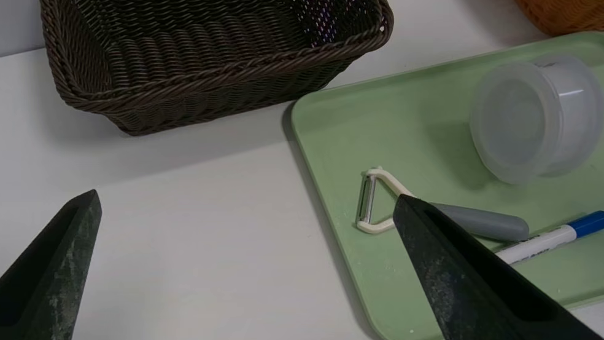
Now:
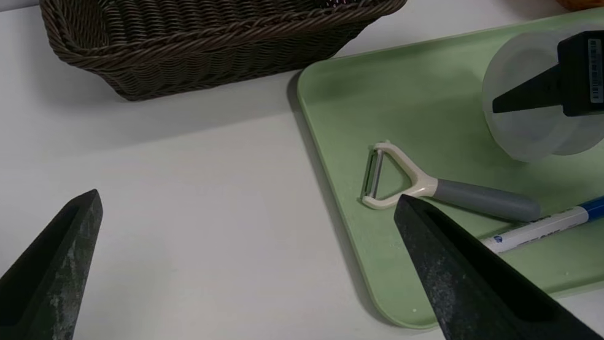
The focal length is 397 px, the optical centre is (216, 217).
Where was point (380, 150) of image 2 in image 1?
[373, 176]
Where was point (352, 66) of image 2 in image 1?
[343, 96]
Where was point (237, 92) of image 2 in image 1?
[234, 124]
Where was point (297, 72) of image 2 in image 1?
[291, 103]
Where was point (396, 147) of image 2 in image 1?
[388, 172]
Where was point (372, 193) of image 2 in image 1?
[366, 218]
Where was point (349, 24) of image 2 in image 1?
[337, 61]
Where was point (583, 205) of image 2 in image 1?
[571, 223]
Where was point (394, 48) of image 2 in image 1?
[383, 78]
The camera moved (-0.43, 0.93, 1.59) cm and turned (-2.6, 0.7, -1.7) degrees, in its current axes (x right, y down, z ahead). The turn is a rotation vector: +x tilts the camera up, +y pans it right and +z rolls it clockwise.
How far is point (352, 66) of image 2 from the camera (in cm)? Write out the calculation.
In image 1: (343, 96)
Lens distortion: small
Without the rotation = (343, 96) rotated by (2.6, -0.7, 1.7) degrees = (343, 80)
Shift in y = 80 − 66 = 14 px
Pixels from centre = 80 − 217 = -137 px
Depth = (focal length × move down − pixels from centre × move ahead) / shift = (397 × 0.93 − (-137) × 1.59) / 14 = (369.21 − (-217.83)) / 14 = 587.04 / 14 = 41.9 cm
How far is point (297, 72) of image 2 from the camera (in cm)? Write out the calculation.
In image 1: (291, 103)
Lens distortion: small
Without the rotation = (291, 103) rotated by (2.6, -0.7, 1.7) degrees = (291, 86)
Shift in y = 86 − 72 = 14 px
Pixels from centre = 86 − 217 = -131 px
Depth = (focal length × move down − pixels from centre × move ahead) / shift = (397 × 0.93 − (-131) × 1.59) / 14 = (369.21 − (-208.29)) / 14 = 577.5 / 14 = 41.2 cm
